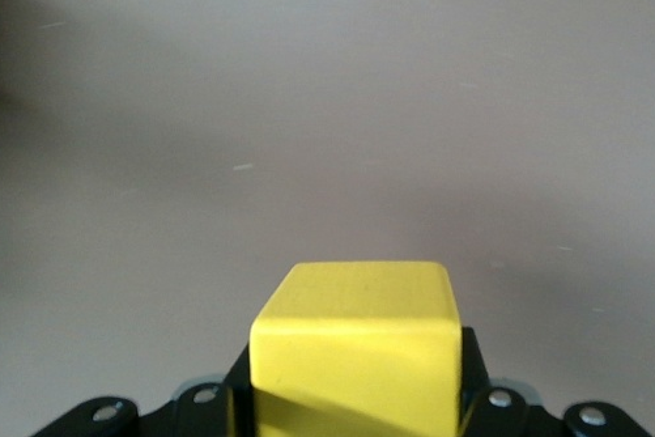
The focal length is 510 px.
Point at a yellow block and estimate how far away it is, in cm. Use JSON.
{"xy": [354, 343], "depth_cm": 11.8}
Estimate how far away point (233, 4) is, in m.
0.388
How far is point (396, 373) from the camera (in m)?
0.119
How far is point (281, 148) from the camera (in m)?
0.406
